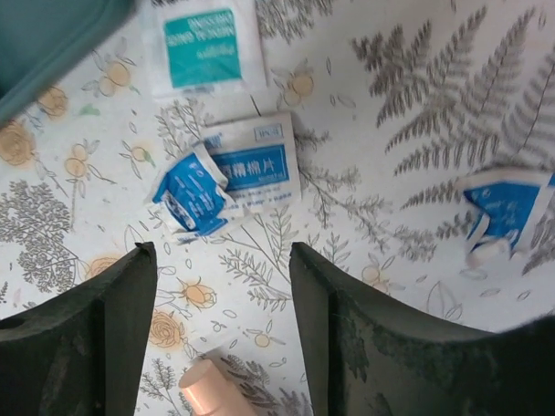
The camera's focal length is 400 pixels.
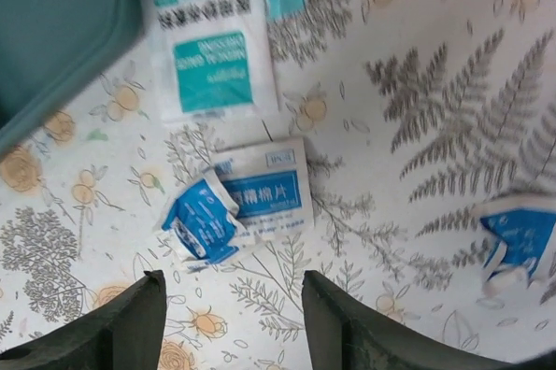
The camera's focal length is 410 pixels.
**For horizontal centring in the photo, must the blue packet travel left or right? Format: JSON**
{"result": "left"}

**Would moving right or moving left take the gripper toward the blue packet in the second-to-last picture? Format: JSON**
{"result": "right"}

